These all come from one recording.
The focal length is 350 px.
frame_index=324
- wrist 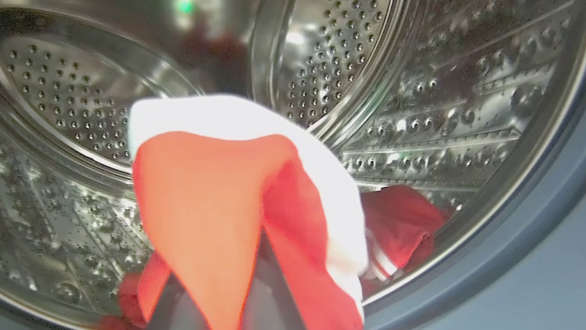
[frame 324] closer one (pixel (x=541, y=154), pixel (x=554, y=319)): pixel (x=554, y=319)
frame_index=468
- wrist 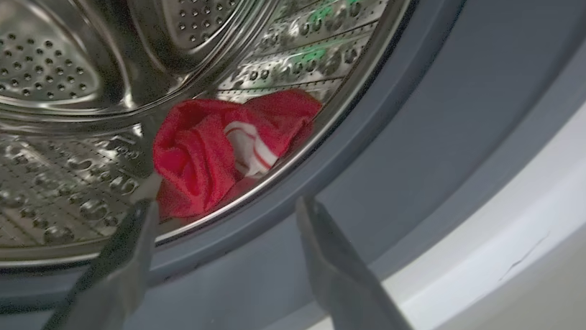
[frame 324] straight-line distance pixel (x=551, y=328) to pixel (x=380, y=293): 11 centimeters
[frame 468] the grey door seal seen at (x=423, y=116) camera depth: 19 centimeters
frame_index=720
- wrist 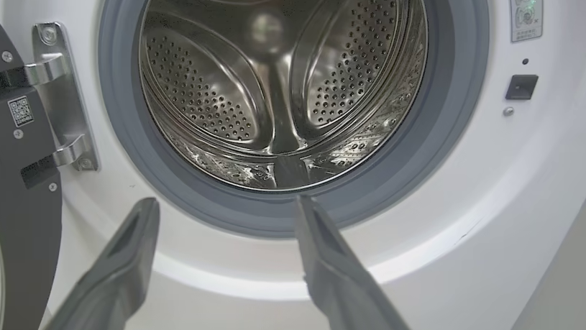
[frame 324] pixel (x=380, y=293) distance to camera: 28 centimeters
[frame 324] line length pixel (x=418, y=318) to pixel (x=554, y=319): 8 centimeters
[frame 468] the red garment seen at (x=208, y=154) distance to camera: 26 centimeters
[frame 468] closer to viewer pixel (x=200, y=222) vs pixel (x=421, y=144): pixel (x=421, y=144)
